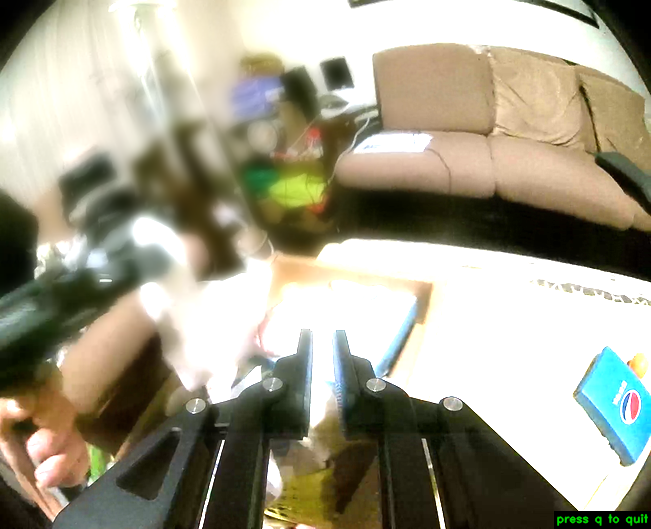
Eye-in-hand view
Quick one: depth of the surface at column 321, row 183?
roughly 113.1 cm
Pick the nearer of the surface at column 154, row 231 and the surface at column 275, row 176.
the surface at column 154, row 231
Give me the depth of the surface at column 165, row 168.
roughly 81.5 cm
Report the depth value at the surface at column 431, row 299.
roughly 21.3 cm
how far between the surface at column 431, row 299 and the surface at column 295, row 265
roughly 17.4 cm
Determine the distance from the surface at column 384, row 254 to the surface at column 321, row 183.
roughly 81.7 cm
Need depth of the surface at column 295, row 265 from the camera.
roughly 32.0 cm
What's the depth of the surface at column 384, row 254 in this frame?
roughly 41.5 cm
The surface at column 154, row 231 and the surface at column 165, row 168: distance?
roughly 95.6 cm
